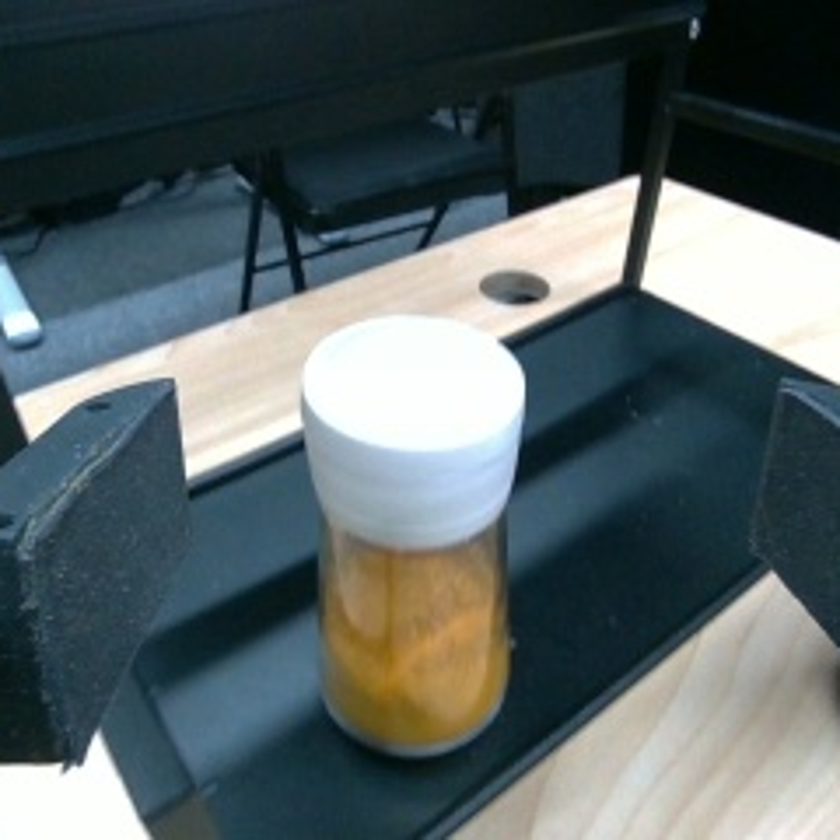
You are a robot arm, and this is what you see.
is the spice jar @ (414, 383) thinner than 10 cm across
yes

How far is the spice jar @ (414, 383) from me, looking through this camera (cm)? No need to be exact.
The camera is 19 cm from the spice jar @ (414, 383).

